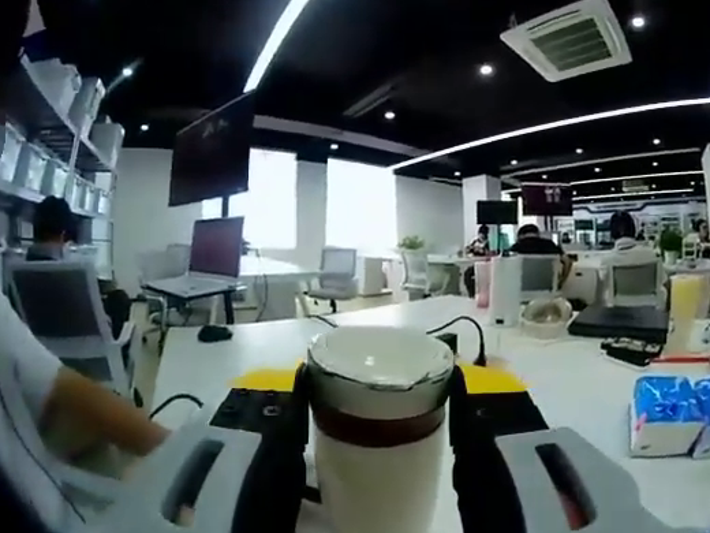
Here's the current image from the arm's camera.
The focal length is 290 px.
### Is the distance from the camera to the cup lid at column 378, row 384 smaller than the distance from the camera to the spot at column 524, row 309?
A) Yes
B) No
A

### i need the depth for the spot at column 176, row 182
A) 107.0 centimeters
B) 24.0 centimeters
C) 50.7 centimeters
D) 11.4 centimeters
A

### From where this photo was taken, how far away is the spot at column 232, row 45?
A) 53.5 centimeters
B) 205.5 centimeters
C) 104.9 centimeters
B

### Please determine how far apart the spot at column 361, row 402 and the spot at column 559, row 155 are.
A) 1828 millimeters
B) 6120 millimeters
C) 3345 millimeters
B

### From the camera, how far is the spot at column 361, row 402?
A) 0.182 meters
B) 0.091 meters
B

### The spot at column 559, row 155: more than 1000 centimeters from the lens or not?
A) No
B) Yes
A

